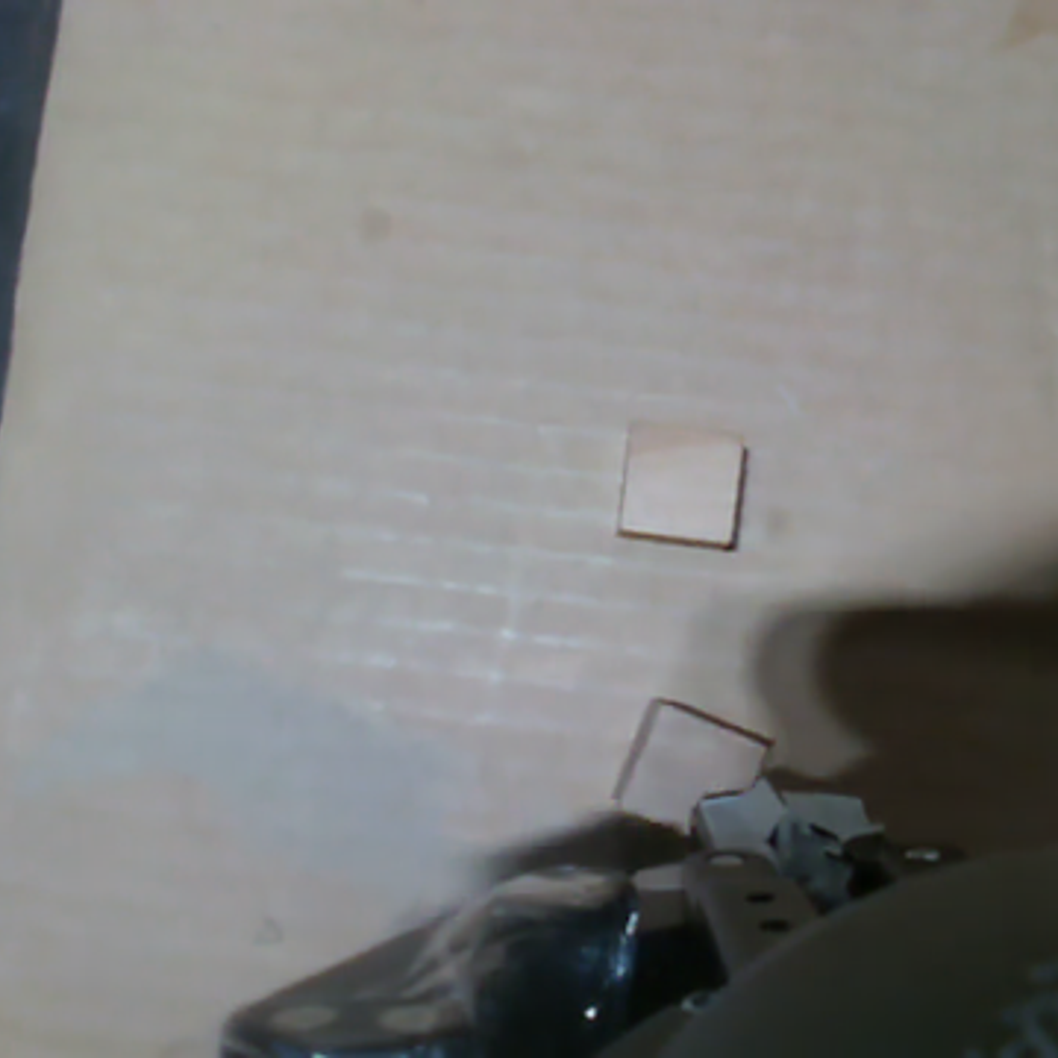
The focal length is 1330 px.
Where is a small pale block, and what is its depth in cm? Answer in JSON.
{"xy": [686, 459], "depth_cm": 23.4}
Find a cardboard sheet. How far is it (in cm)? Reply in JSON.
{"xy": [451, 233], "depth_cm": 25.6}
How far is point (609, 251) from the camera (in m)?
0.25
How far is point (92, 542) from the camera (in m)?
0.25
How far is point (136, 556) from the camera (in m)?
0.25
